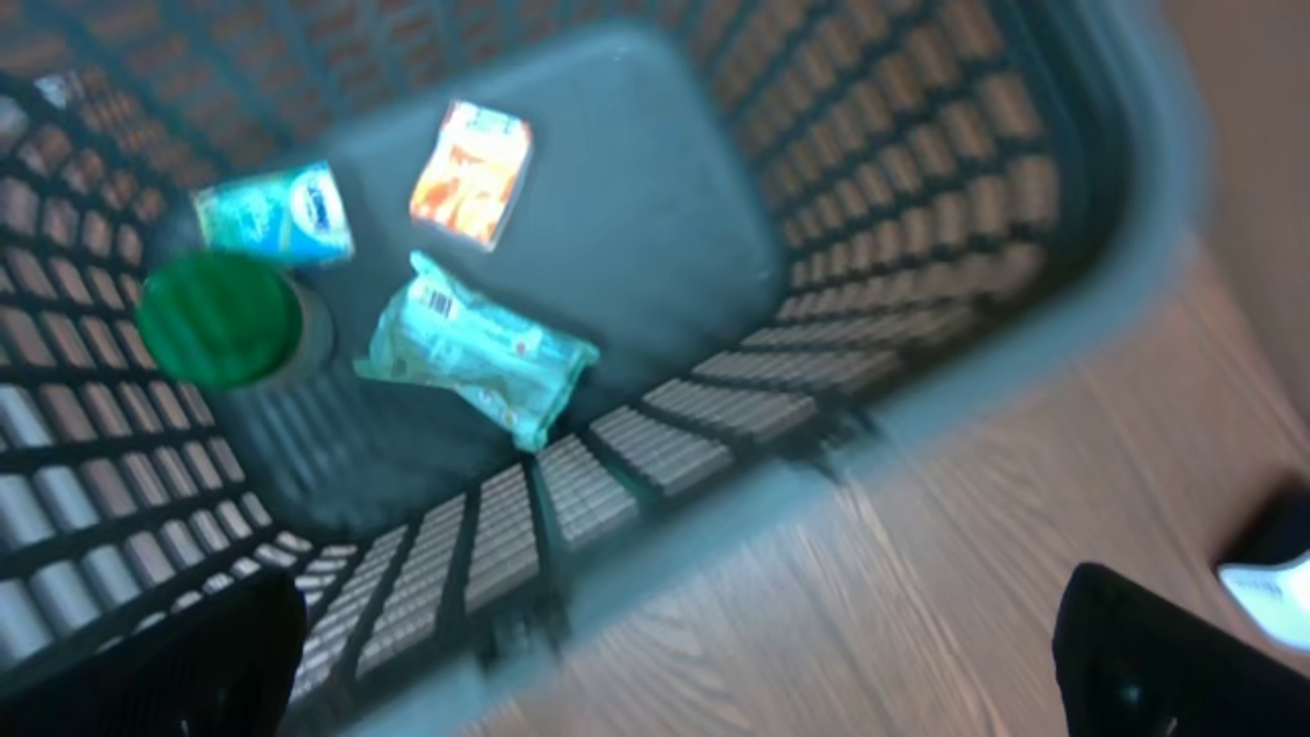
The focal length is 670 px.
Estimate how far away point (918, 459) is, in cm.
50.2
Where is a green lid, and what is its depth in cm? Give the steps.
Location: (220, 320)
Edges: (220, 252), (220, 387)
Span in pixels = 387 − 252 = 135 px
True span ≈ 6.3 cm
Distance from the camera = focal length × true span ÷ span in pixels = 670 × 6.3 ÷ 135 = 31.3 cm
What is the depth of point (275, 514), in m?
0.384
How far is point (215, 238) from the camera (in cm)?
36.5
